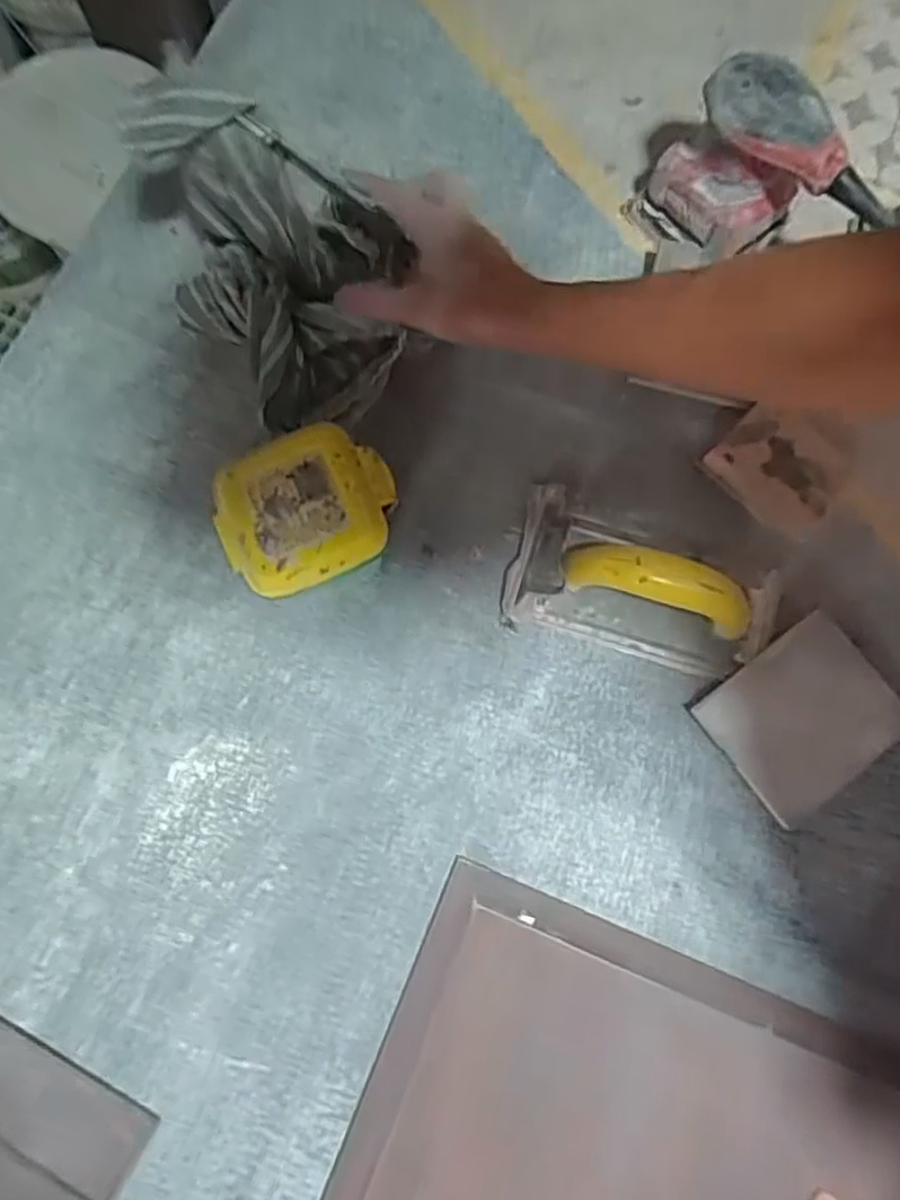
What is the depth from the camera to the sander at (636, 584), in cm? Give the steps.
Opposite edges: (517, 549), (774, 634)
True span across the line of sight ≈ 19.0 cm
Span in pixels = √((774 − 517)² + (634 − 549)²) = 271 px
Focal length ≈ 740 px
Distance from the camera = focal length × true span ÷ span in pixels = 740 × 19.0 ÷ 271 = 51.9 cm
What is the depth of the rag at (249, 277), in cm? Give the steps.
Opposite edges: (149, 83), (381, 393)
True span across the line of sight ≈ 27.1 cm
Span in pixels = √((381 − 149)² + (393 − 83)²) = 387 px
Distance from the camera = focal length × true span ÷ span in pixels = 740 × 27.1 ÷ 387 = 51.8 cm
